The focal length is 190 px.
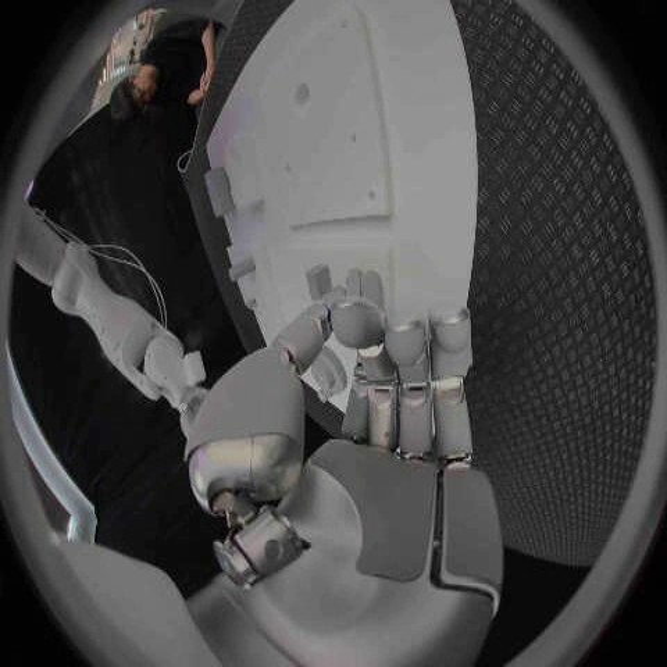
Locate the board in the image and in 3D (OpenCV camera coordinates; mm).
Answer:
(349,127), at (7, -102, 90)

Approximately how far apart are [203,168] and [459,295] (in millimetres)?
485

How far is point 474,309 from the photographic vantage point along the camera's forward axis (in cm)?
10.1

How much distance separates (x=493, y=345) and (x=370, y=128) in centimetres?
13.3

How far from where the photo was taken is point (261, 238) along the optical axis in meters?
0.224

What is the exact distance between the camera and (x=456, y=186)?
77 mm

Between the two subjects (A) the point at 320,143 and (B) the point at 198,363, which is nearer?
(A) the point at 320,143

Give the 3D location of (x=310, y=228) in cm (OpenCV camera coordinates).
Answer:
(-2.5, -7.6, 16.0)

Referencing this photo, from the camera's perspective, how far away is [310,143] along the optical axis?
4.41 inches

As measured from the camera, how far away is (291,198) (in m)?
0.150

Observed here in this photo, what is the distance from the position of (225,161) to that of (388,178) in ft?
0.801

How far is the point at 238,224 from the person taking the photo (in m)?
0.256

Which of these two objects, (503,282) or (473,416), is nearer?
(503,282)

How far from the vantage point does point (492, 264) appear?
8.3 cm

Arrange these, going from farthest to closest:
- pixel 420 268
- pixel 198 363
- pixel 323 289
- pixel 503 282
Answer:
pixel 198 363 > pixel 323 289 > pixel 420 268 > pixel 503 282

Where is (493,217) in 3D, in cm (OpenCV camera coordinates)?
(8.3, -4.9, 7.2)

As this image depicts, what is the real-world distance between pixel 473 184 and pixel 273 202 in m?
0.180

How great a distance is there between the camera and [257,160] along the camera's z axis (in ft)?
0.529
